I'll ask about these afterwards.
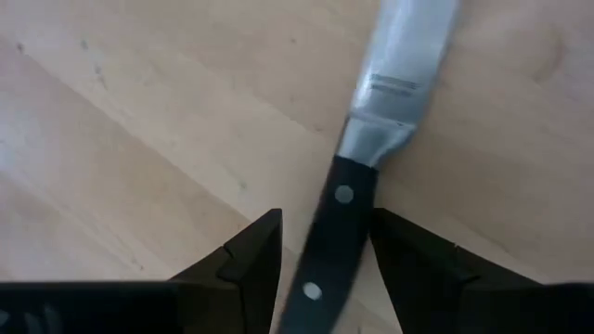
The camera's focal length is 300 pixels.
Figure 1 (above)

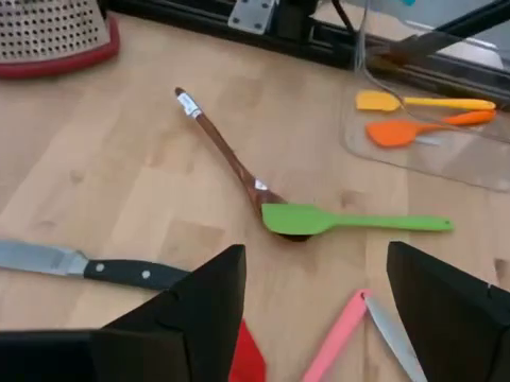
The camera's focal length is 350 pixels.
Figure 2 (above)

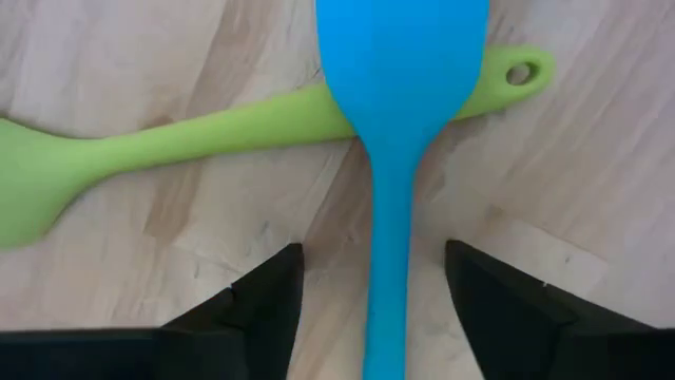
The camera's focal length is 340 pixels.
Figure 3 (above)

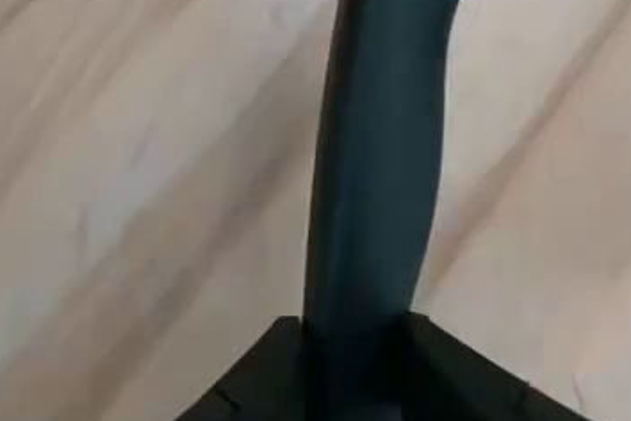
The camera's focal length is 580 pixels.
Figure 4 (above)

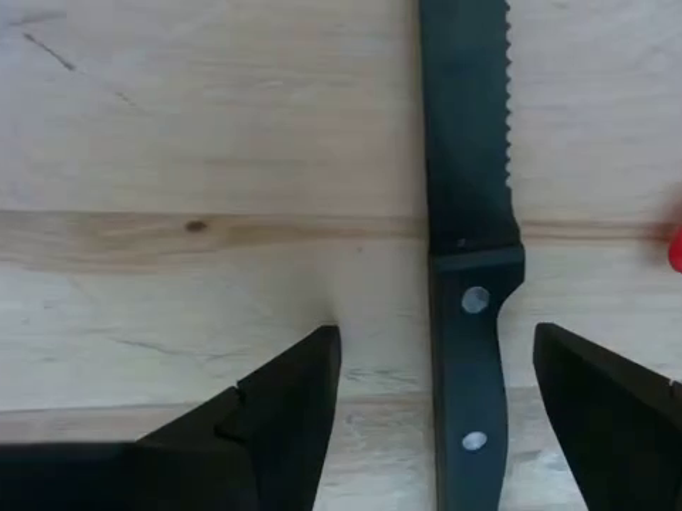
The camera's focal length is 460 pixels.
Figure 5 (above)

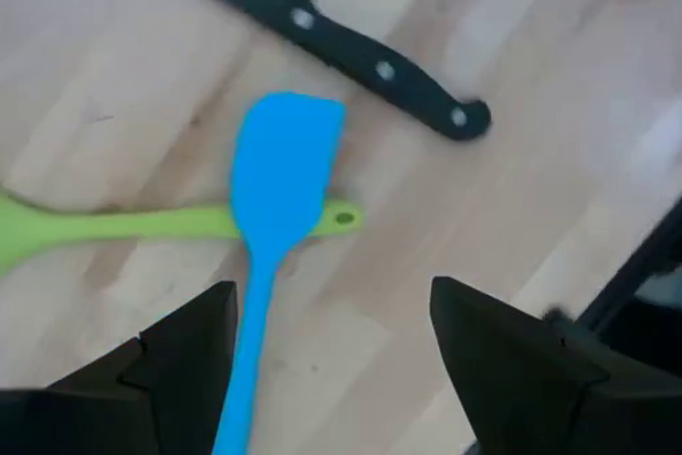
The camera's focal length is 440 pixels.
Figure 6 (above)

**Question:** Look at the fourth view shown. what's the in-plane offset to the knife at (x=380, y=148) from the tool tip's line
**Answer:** 5 mm right, 36 mm up

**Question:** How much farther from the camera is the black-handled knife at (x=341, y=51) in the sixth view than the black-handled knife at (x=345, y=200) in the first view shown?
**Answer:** 83 mm

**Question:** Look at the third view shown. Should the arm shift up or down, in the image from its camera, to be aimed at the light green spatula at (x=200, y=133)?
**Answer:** Up

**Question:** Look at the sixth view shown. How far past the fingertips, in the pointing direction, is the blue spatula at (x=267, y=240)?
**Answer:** Approximately 73 mm

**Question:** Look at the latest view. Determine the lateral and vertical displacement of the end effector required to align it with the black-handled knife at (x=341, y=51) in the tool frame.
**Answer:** 10 mm right, 58 mm up

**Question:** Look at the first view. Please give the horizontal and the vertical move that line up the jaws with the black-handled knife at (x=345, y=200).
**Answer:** 4 mm right, 14 mm up

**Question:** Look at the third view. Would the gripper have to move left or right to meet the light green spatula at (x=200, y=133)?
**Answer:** Left

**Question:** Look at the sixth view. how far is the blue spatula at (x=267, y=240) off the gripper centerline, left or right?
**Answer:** 20 mm left

